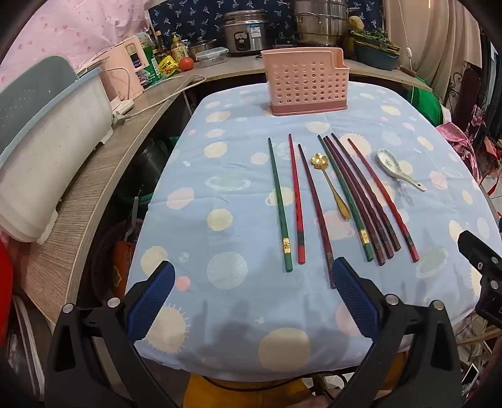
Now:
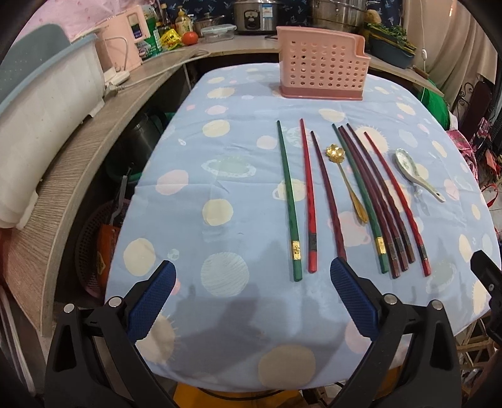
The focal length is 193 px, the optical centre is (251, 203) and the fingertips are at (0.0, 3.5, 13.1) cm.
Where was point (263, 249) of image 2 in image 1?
[259, 247]
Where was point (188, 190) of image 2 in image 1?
[194, 203]
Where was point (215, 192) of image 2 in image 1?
[217, 204]
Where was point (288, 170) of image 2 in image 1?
[278, 180]
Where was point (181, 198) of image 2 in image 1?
[188, 211]
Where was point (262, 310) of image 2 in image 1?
[259, 299]
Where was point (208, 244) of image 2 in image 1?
[212, 247]
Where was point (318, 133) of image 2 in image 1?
[305, 145]
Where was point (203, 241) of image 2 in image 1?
[208, 245]
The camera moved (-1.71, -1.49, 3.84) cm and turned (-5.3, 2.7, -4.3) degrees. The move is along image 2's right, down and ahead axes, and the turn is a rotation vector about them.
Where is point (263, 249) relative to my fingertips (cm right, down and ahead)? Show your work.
In image 1: (259, 247)
Lens distortion: small
Without the rotation = (259, 247) rotated by (5.3, -2.7, 4.3) degrees = (247, 229)
Shift in y = 229 - 249 = -20 px
Pixels from centre = 229 - 203 = 26 px
Depth = (focal length × move down - pixels from centre × move ahead) / shift = (193 × (-1.49) - 26 × 3.84) / (-20) = (-287.57 - 99.84) / (-20) = -387.41 / (-20) = 19.4 cm
Right of the camera = (x - centre x) × depth / focal length = (263 - 251) × 19.4 / 193 = 1.2 cm
Down from the camera = (y - centre y) × depth / focal length = (249 - 203) × 19.4 / 193 = 4.6 cm
Offset = (right, down, depth) - fingertips = (1.2, 4.6, 19.4) - (0.0, 3.5, 13.1) = (1.2, 1.1, 6.3) cm
Between the fingers? no
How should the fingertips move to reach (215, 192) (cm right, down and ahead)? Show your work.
In image 1: (217, 204)
Lens distortion: small
Without the rotation = (217, 204) rotated by (5.3, -2.7, 4.3) degrees = (208, 183)
Shift in y = 183 - 192 = -9 px, too small to triangulate
Depth ≈ 22.8 cm
Right of the camera = (x - centre x) × depth / focal length = (215 - 251) × 22.8 / 193 = -4.3 cm
Down from the camera = (y - centre y) × depth / focal length = (192 - 203) × 22.8 / 193 = -1.3 cm
Offset = (right, down, depth) - fingertips = (-4.3, -1.3, 22.8) - (0.0, 3.5, 13.1) = (-4.3, -4.8, 9.7) cm
Between the fingers? no
